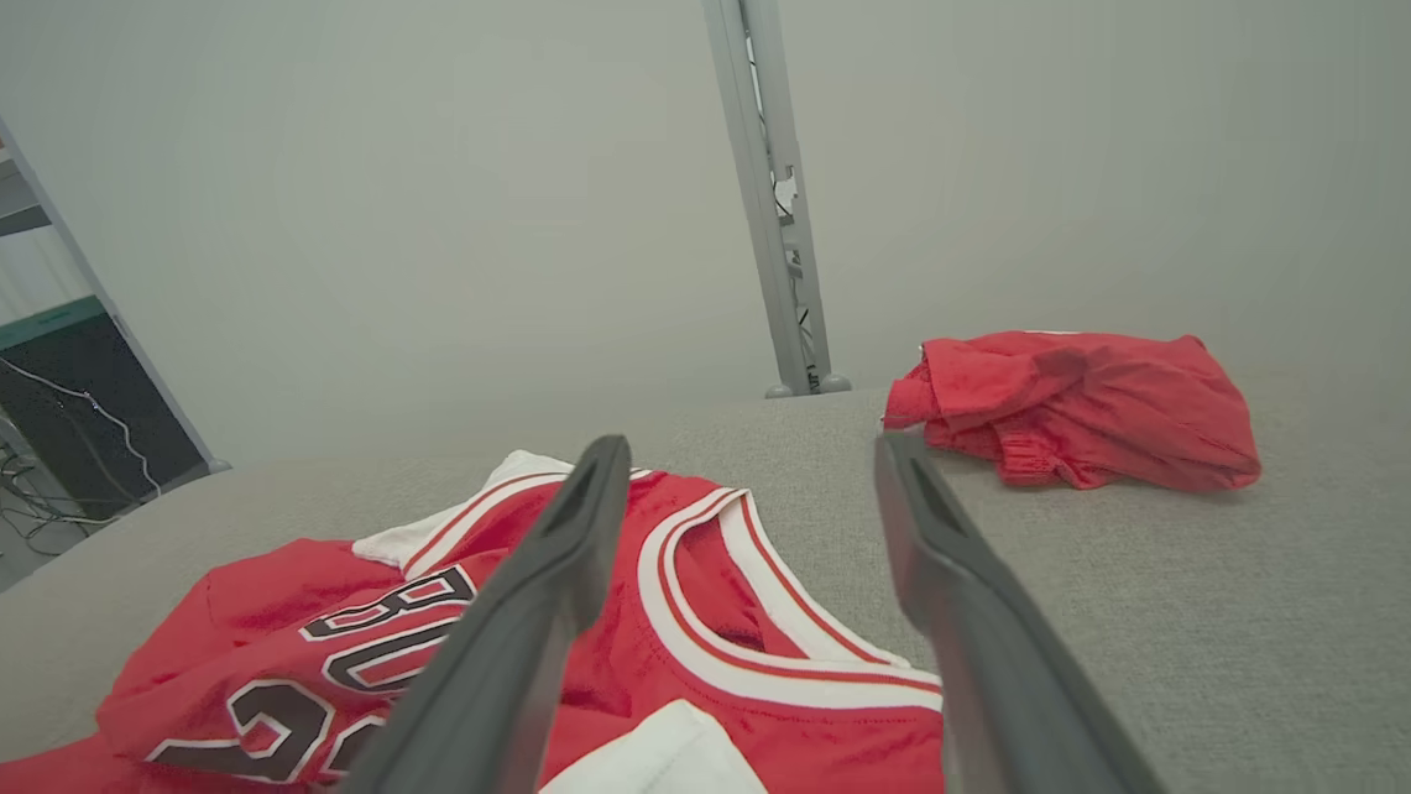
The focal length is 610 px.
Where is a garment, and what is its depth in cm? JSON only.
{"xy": [297, 641], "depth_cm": 22.4}
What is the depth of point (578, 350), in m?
0.800
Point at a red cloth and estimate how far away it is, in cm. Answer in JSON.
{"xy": [1088, 408], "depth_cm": 29.5}
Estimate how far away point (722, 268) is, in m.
0.730
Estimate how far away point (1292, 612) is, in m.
0.217
